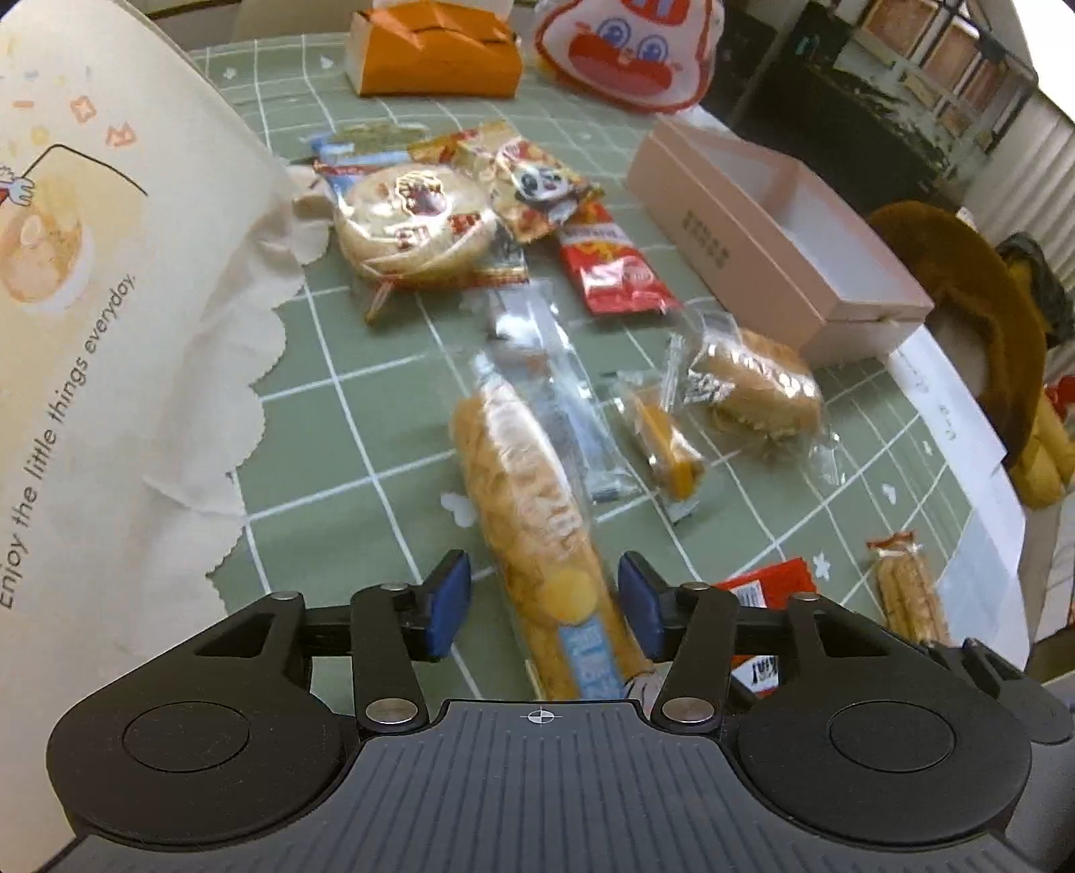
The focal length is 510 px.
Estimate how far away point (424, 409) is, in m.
0.202
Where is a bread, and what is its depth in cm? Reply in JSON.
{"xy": [584, 650], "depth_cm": 12.9}
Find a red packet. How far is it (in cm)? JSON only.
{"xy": [606, 268], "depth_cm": 27.2}
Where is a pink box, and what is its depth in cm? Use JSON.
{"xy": [789, 258], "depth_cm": 25.3}
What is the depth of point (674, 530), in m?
0.205
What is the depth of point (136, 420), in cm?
13.2
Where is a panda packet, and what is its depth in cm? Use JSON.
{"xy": [535, 192], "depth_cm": 26.1}
